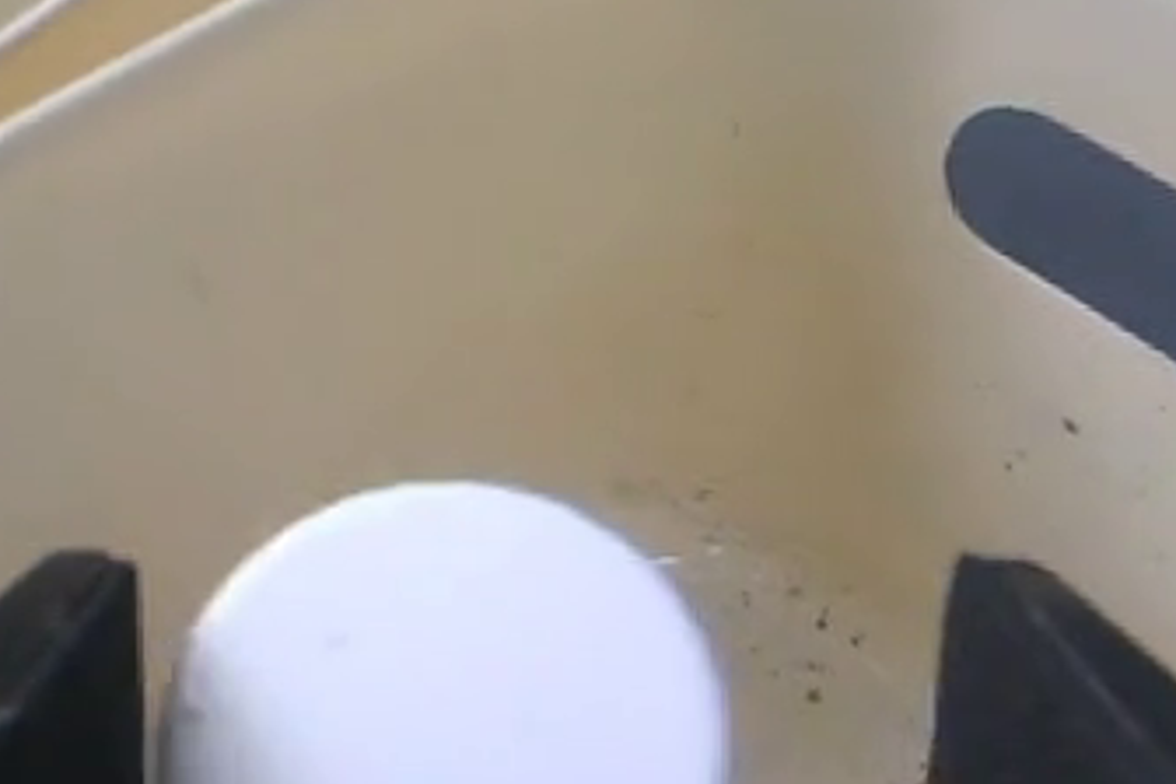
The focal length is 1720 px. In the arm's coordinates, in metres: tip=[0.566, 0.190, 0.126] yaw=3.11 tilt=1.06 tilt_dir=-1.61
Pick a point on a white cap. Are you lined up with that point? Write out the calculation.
White cap: at (442, 764)
Going straight down, the gripper lands at: (549, 693)
Error right in the picture ≈ -0.008 m
Error up in the picture ≈ -0.005 m
Picture right, in the arm's axes = (cos(yaw), sin(yaw)) = (cos(3.11), sin(3.11)) = (-1.000, 0.032)
Picture up, in the arm's axes = (-sin(yaw), cos(yaw)) = (-0.032, -1.000)
Move = error right × picture right + error up × picture up = -0.008 × (-1.000, 0.032) + (-0.005) × (-0.032, -1.000) = (0.008, 0.005) m
New position = tip + move = (0.566, 0.190) + (0.008, 0.005) = (0.574, 0.195) m
Distance to move = √(0.008² + 0.005²) = 0.009 m
Lined up (within 0.02 m)? 0.009 < 0.02, so yes
